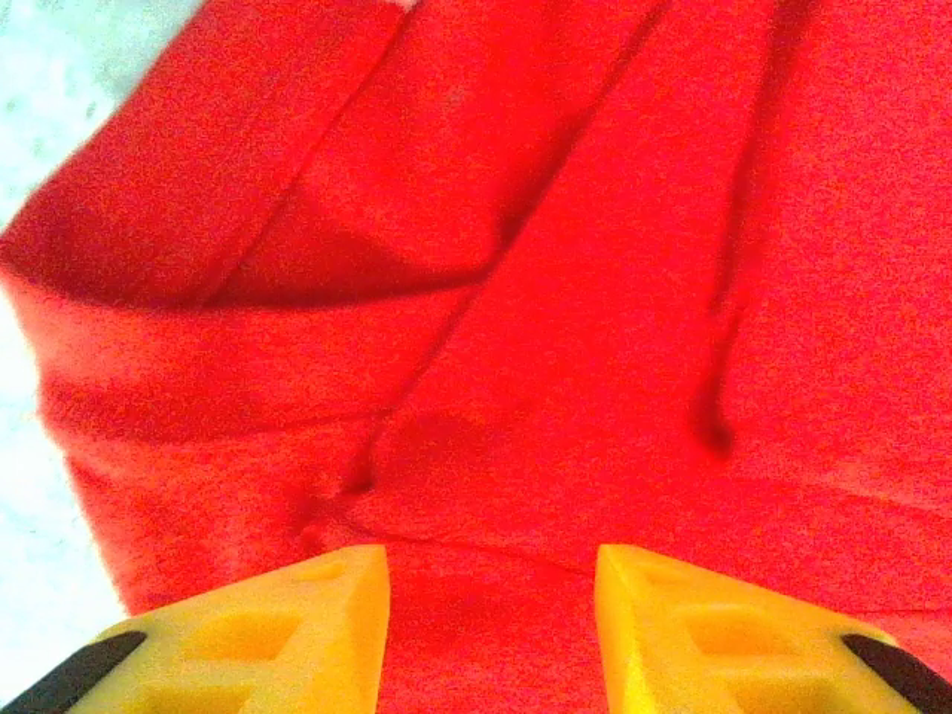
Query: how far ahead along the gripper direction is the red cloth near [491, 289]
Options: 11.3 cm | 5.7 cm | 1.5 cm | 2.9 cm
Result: 2.9 cm
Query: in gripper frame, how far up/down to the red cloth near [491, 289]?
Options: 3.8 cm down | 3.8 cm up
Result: 3.8 cm up
